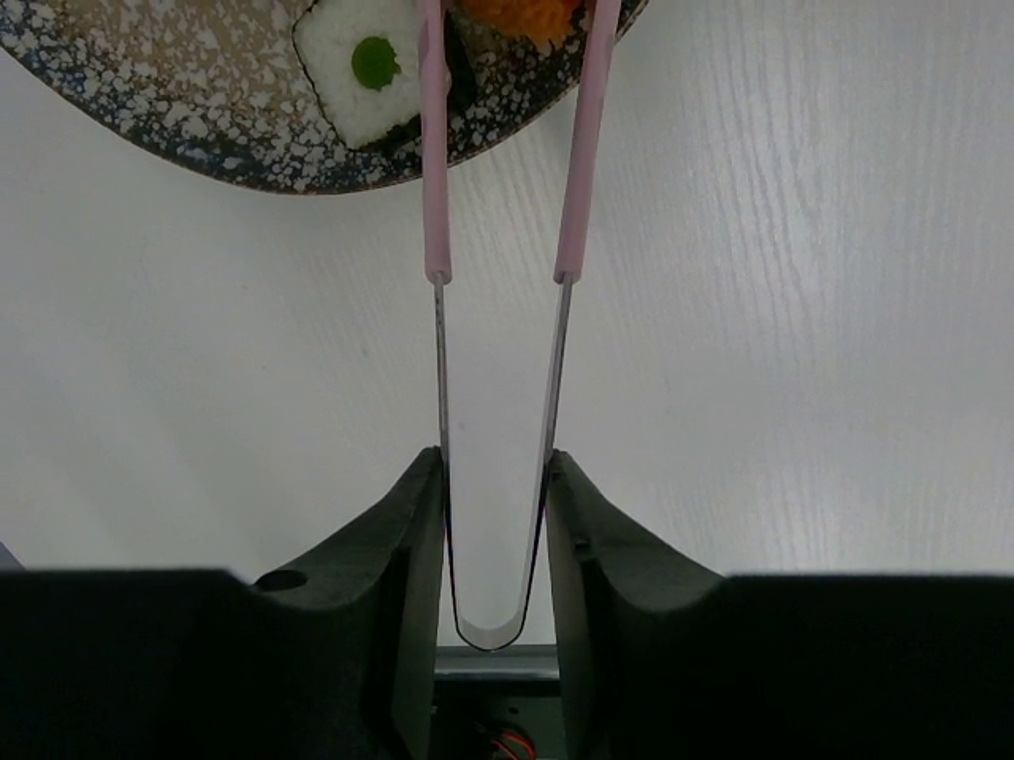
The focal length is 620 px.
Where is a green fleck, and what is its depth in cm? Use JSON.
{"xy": [374, 62], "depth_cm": 17.4}
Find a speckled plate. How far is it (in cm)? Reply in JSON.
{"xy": [198, 79], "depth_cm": 20.7}
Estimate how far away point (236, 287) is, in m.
0.260
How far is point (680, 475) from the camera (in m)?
0.271
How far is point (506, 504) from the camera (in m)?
0.298
